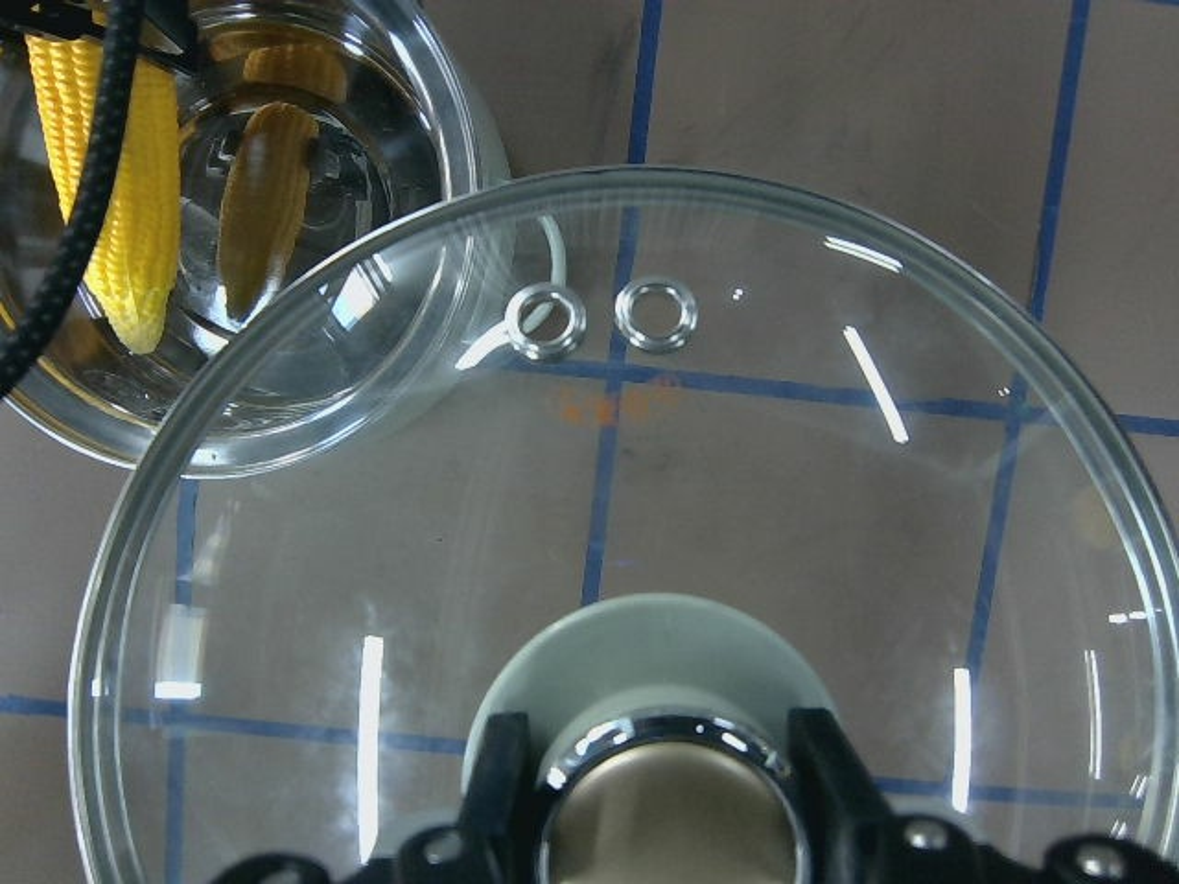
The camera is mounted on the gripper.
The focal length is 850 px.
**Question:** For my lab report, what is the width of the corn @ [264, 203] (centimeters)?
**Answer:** Roughly 3.9 centimeters.

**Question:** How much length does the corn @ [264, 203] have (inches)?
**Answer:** Roughly 4.3 inches.

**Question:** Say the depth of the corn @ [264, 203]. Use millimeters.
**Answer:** Roughly 425 millimeters.

